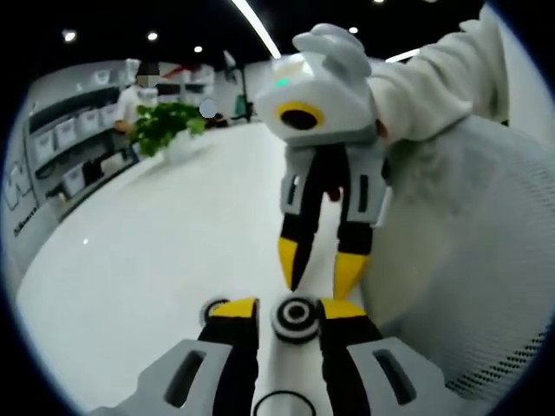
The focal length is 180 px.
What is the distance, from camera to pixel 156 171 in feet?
2.060

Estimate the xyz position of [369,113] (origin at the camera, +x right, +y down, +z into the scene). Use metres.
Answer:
(0.051, -0.059, 0.090)

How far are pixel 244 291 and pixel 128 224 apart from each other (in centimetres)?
33.3

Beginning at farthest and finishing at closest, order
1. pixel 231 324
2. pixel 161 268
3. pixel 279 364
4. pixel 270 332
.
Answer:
pixel 161 268 > pixel 270 332 > pixel 279 364 > pixel 231 324

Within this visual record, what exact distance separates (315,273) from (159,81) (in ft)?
11.105

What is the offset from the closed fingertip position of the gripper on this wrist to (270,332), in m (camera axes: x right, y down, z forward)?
(-0.015, 0.044, 0.018)

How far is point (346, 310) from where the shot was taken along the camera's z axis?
0.278ft

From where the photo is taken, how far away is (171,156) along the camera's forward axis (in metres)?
0.652

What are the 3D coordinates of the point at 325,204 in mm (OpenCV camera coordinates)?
(68, -14, 298)

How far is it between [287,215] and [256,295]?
0.085 meters

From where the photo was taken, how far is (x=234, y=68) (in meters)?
1.536

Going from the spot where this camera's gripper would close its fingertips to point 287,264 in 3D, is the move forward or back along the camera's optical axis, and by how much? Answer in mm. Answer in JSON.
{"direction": "forward", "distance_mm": 40}

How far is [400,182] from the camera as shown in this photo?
192 mm

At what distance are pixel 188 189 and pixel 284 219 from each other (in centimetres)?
34.7

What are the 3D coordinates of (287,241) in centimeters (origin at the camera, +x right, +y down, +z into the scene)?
(0.3, 2.5, 15.8)

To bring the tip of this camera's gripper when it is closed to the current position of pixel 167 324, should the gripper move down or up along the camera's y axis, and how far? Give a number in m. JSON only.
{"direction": "down", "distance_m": 0.055}

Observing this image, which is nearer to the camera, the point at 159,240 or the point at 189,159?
the point at 159,240

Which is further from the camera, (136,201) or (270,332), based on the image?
(136,201)

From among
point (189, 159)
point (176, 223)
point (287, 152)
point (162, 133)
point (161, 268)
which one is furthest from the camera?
point (189, 159)

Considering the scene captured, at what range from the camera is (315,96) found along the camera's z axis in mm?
84

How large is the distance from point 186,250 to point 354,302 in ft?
0.713

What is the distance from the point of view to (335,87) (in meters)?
0.078

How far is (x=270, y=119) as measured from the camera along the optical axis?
4.34 inches

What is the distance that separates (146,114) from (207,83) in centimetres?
399.6

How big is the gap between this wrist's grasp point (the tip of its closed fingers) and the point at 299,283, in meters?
0.063

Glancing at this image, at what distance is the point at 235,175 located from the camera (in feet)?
1.463

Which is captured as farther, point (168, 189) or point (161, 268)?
point (168, 189)
